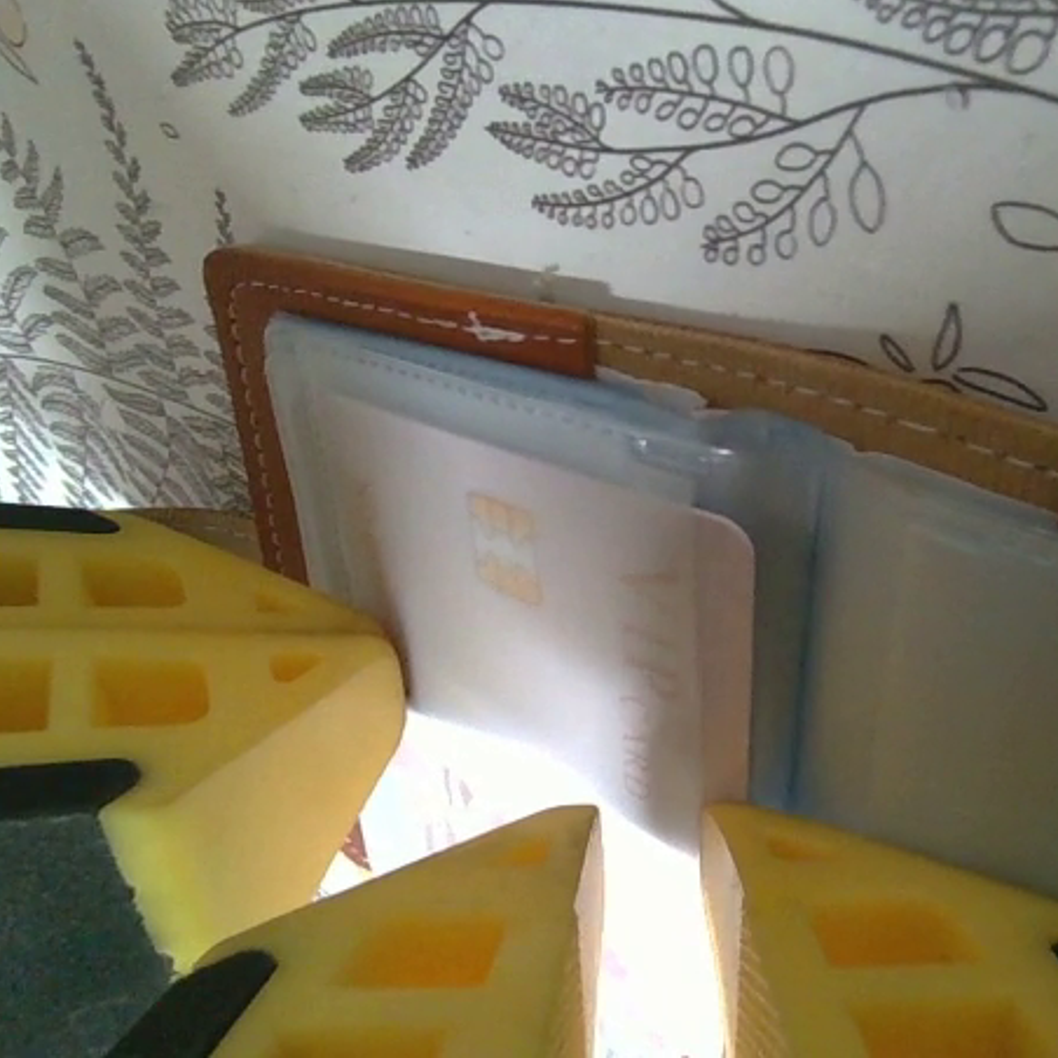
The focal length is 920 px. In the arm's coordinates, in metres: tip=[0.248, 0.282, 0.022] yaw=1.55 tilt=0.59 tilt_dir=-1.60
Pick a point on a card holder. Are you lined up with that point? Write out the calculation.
Card holder: at (408, 307)
Where the gripper would land: (675, 828)
Offset right in the picture ≈ -0.034 m
Offset up in the picture ≈ 0.050 m
Picture right, in the arm's axes = (cos(yaw), sin(yaw)) = (cos(1.55), sin(1.55)) = (0.021, 1.000)
Picture up, in the arm's axes = (-sin(yaw), cos(yaw)) = (-1.000, 0.021)
Move = offset right × picture right + offset up × picture up = -0.034 × (0.021, 1.000) + 0.050 × (-1.000, 0.021) = (-0.051, -0.033) m
New position = tip + move = (0.248, 0.282) + (-0.051, -0.033) = (0.197, 0.249) m
Length of the move = √((-0.051)² + (-0.033)²) = 0.061 m
Lined up (within 0.02 m)? 0.061 ≥ 0.02, so no
